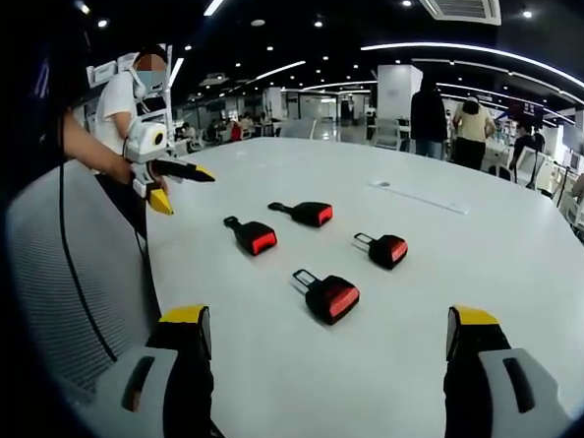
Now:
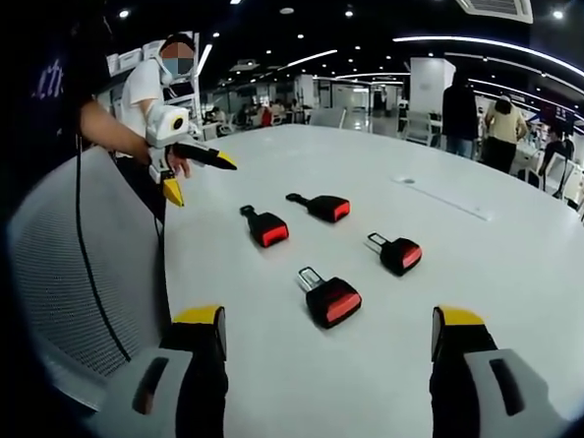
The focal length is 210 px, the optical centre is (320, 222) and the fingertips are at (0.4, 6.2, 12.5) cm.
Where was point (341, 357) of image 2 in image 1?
[343, 352]
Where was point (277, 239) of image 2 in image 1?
[266, 246]
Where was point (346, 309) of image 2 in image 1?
[347, 304]
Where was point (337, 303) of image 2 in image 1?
[338, 299]
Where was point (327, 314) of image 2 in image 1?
[329, 310]
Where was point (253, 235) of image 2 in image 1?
[241, 244]
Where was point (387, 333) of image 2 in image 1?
[388, 323]
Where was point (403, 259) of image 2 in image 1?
[391, 253]
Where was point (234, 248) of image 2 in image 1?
[222, 258]
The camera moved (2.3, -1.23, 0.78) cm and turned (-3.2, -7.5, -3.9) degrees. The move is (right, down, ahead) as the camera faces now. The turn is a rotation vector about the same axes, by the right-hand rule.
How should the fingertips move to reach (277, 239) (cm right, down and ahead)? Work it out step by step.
In image 1: (266, 246)
Lens distortion: too large to triangulate
Estimated depth ≈ 32.7 cm
Right of the camera ≈ -6.7 cm
Down from the camera ≈ 2.8 cm
From the fingertips = (right, down, depth) − fingertips = (-6.7, 2.8, 32.7) − (0.4, 6.2, 12.5) = (-7.1, -3.4, 20.2) cm
Is that point where the fingertips would close? no
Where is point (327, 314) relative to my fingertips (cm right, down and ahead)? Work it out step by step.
In image 1: (329, 310)
Lens distortion: small
Without the rotation = (329, 310) rotated by (3.2, 7.5, 3.9) degrees = (351, 299)
Disparity in x = 351 − 327 = 24 px
Pixels from centre = 351 − 320 = 31 px
Depth = (focal length × move right − pixels from centre × move ahead) / disparity = (210 × 2.3 − 31 × 0.78) / 24 = (483 − 24.18) / 24 = 458.82 / 24 = 19.1 cm
Right of the camera ≈ 0.7 cm
Down from the camera ≈ 9.0 cm
From the fingertips = (right, down, depth) − fingertips = (0.7, 9.0, 19.1) − (0.4, 6.2, 12.5) = (0.3, 2.8, 6.6) cm
Is that point where the fingertips would close? no
